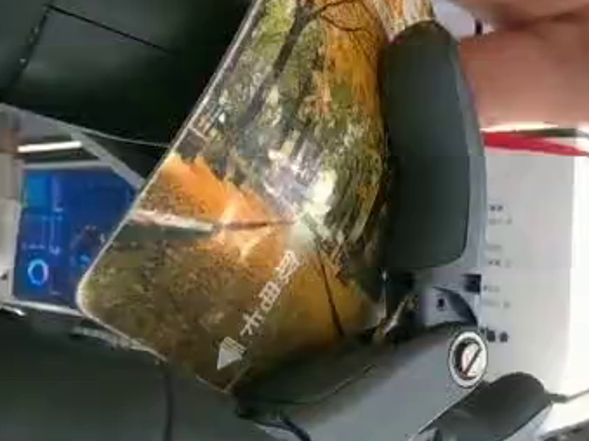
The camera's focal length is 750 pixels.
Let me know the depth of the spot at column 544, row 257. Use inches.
I'd estimate 198.4 inches.
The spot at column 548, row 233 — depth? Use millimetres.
The camera is 5040 millimetres from the spot at column 548, row 233.
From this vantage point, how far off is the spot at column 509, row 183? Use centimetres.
523.0 centimetres, roughly.
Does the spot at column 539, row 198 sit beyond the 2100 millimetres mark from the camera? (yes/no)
yes
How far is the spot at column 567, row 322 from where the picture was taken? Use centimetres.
About 490.0 centimetres.
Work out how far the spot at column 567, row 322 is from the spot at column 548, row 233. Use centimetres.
Roughly 62.1 centimetres.
